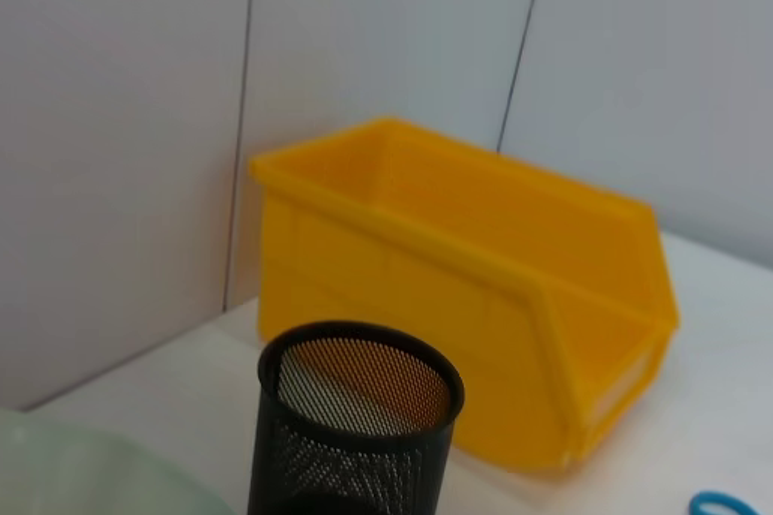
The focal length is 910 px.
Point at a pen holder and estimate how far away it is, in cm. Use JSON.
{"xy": [360, 403], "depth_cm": 40.7}
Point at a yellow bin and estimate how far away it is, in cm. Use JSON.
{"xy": [550, 346], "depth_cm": 42.4}
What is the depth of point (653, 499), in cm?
47.9
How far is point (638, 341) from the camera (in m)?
0.511
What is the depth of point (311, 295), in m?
0.517
